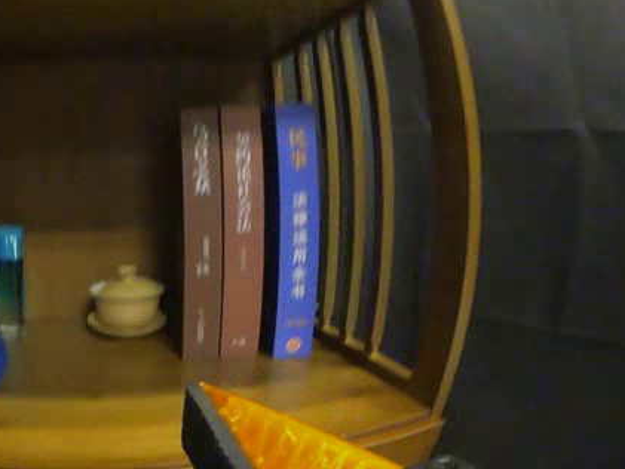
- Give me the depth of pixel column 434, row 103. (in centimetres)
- About 35.1 centimetres from the camera.
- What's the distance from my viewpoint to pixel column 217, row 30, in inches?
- 18.4 inches.
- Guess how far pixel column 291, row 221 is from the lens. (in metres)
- I'd estimate 0.457 metres.
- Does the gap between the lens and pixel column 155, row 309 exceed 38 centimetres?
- Yes.
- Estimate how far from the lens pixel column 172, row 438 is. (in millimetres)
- I'd estimate 306 millimetres.
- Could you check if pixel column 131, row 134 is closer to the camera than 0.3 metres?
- No.
